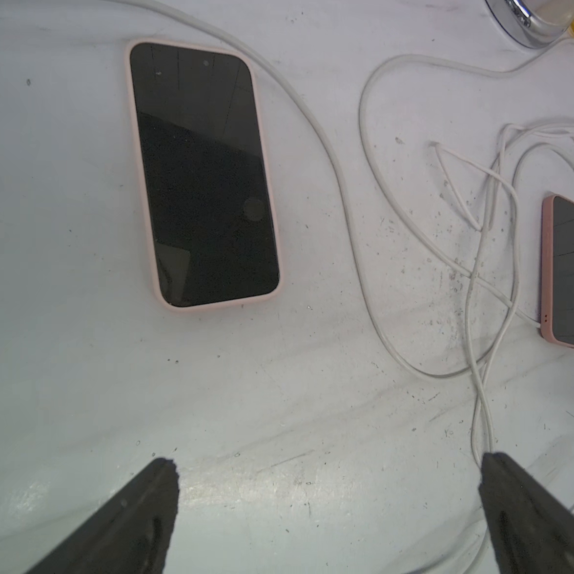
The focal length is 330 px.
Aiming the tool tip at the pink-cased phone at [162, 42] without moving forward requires nine centimetres left and twelve centimetres up.
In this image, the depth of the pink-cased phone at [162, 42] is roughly nineteen centimetres.
